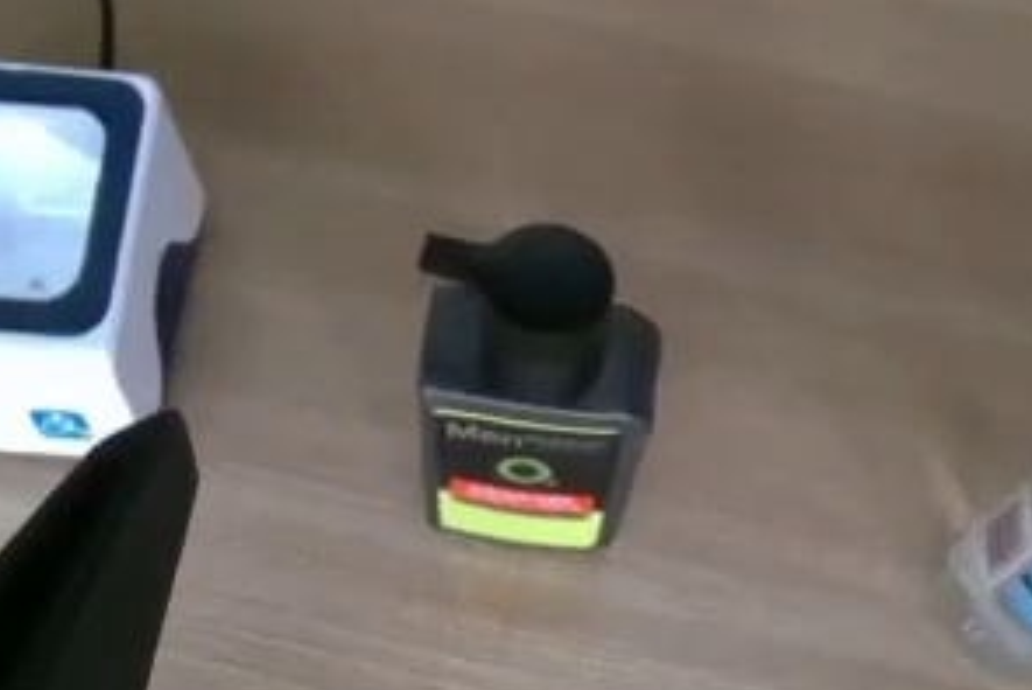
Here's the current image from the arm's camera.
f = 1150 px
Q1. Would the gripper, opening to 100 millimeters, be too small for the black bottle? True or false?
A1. False

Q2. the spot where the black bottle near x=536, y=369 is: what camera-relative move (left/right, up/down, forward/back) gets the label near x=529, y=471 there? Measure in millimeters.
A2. Right by 2 millimeters, up by 25 millimeters, back by 40 millimeters

